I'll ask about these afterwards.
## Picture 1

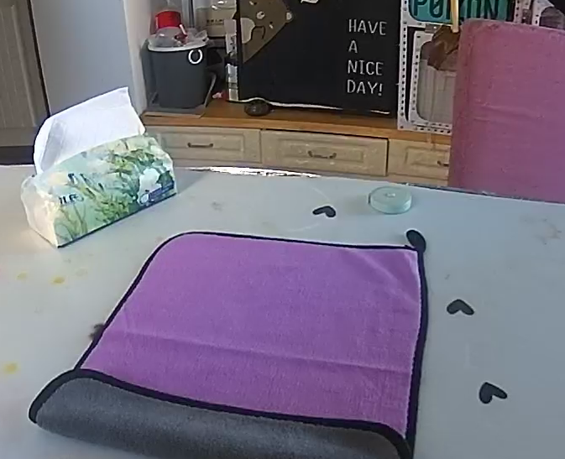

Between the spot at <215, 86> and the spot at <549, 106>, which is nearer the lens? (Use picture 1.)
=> The spot at <549, 106>
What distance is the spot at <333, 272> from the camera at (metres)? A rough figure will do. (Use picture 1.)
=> 0.6 metres
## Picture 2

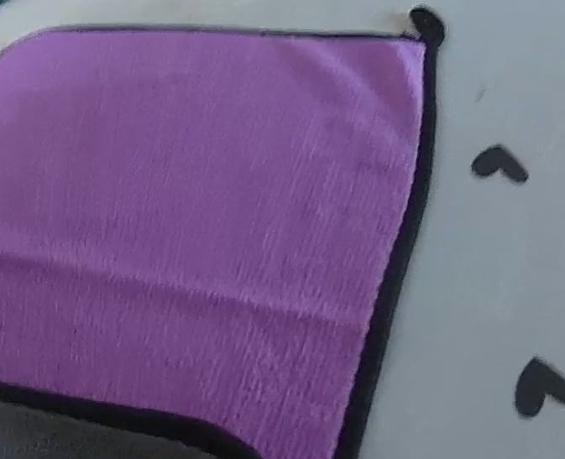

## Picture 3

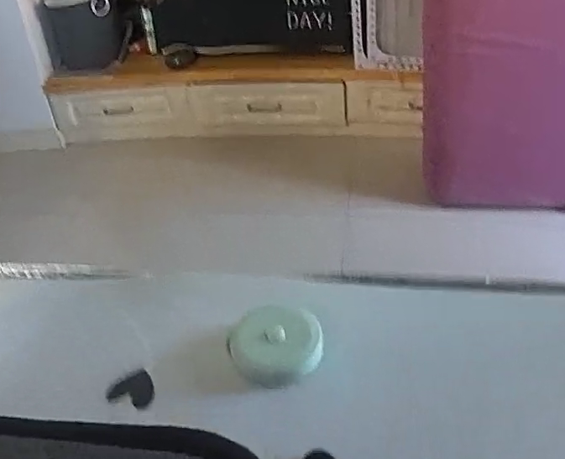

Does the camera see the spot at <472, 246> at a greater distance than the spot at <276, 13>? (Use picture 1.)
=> No
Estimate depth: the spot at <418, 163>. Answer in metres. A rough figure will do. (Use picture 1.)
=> 2.3 metres
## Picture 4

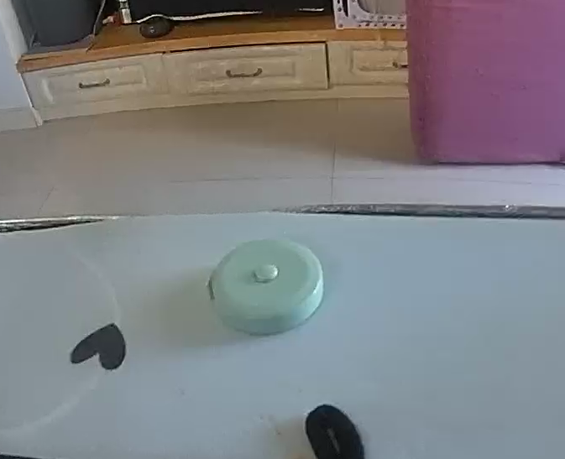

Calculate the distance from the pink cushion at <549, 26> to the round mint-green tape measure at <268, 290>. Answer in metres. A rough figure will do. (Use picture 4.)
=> 1.4 metres
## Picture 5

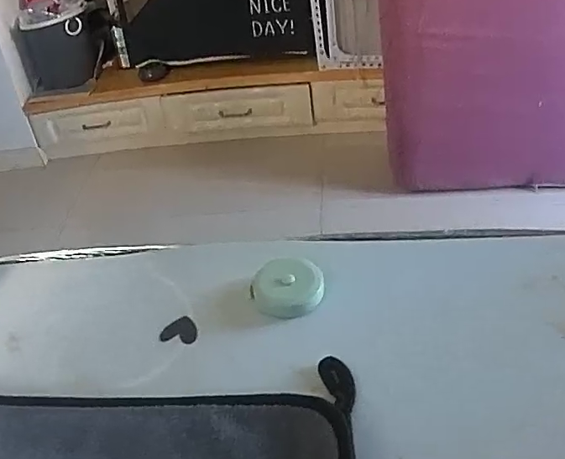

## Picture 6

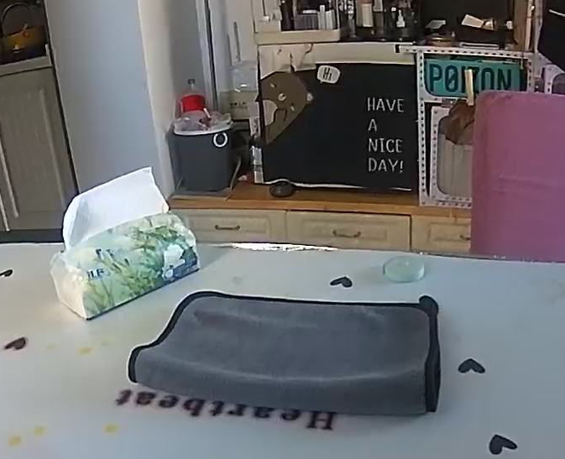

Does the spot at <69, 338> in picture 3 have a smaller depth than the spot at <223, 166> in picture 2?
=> No
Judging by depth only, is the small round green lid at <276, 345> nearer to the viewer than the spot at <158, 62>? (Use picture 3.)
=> Yes
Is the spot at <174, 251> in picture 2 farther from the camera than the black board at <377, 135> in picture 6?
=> No
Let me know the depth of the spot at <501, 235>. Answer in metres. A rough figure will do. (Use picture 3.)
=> 1.6 metres
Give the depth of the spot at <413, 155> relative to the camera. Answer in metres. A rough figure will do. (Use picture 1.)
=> 2.3 metres
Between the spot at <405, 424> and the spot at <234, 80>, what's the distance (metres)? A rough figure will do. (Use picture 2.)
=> 0.2 metres
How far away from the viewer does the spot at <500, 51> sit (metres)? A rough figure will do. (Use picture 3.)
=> 1.4 metres
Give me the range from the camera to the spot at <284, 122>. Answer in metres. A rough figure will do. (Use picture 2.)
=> 0.3 metres
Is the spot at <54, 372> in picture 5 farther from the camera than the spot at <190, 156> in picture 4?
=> No
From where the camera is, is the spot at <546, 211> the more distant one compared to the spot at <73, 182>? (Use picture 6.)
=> No
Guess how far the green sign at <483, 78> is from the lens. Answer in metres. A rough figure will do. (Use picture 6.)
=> 2.1 metres
